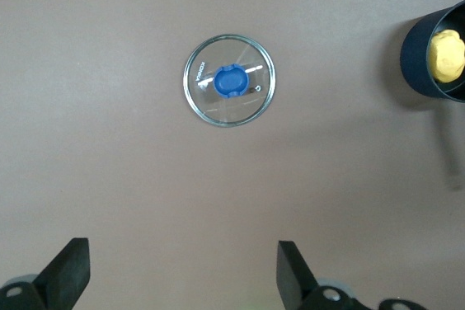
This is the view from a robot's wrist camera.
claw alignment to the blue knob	Right by 5.7 cm; up by 13.3 cm.
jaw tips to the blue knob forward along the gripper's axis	40.3 cm.
